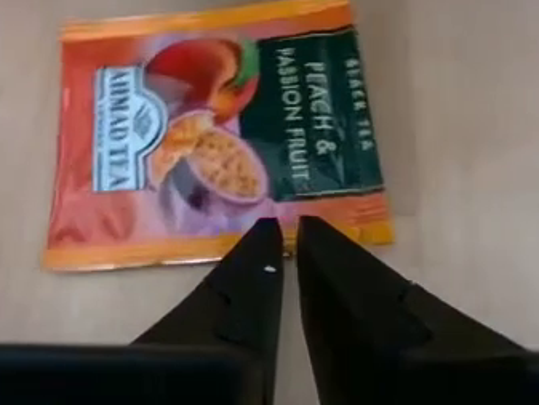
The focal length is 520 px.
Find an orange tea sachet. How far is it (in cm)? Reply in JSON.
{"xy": [216, 135], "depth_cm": 12.7}
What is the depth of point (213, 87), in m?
0.131
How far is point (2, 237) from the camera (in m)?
0.121
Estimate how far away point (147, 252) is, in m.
0.116
